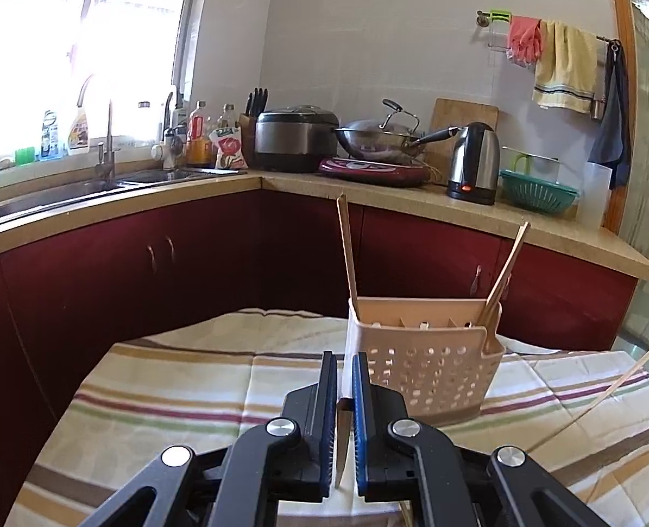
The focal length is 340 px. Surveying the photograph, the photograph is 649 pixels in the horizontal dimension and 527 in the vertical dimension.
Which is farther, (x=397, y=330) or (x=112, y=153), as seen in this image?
(x=112, y=153)

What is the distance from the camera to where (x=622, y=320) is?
57.4 centimetres

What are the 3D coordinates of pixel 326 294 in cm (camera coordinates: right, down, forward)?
(0.6, 9.3, 100.8)

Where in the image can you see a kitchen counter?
(399,185)

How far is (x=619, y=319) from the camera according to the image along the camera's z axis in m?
0.576

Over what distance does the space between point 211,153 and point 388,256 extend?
2.674 feet

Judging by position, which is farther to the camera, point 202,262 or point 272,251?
point 272,251

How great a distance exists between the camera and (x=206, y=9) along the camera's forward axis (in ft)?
3.835

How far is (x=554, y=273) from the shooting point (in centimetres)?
64.8

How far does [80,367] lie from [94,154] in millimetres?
824

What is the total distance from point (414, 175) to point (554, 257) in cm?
51.2

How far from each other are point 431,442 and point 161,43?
5.660 ft

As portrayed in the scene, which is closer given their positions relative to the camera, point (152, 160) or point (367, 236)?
point (367, 236)

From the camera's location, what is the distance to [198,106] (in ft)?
3.851

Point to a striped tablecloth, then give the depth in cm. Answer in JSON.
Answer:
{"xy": [171, 408], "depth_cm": 35.6}

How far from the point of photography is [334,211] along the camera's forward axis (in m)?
0.920

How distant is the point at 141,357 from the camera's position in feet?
1.431

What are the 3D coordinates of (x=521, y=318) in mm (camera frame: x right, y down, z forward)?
(490, 133, 723)

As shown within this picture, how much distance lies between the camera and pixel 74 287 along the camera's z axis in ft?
1.836

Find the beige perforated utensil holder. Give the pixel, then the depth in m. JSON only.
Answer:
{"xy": [432, 370], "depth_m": 0.323}
